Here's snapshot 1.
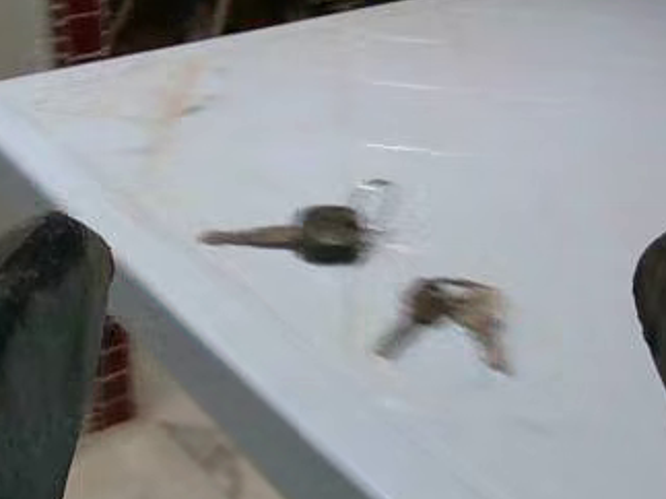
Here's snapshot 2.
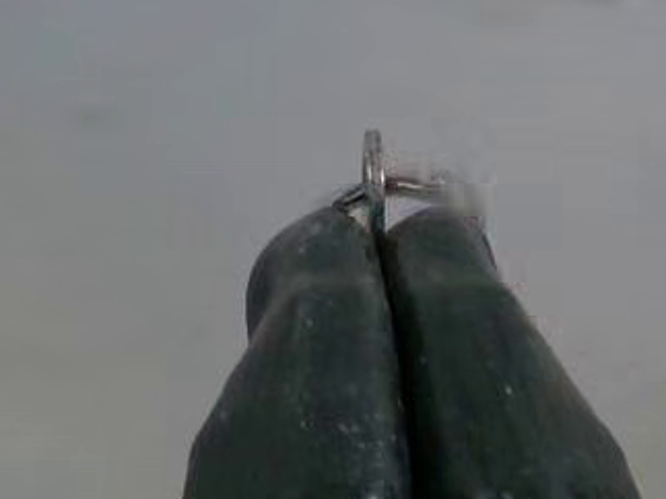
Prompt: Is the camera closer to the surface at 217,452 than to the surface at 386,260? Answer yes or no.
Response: yes

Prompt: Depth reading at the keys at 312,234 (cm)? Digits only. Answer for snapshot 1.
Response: 39.2

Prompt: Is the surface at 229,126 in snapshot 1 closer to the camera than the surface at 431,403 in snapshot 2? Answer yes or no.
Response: no

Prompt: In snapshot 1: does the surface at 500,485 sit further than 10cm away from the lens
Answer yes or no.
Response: yes

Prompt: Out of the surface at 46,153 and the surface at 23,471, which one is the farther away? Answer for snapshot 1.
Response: surface at 46,153

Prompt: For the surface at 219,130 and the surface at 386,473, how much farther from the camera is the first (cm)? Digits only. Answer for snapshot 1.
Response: 22.3

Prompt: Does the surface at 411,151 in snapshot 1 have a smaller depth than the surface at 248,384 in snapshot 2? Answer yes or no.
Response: no

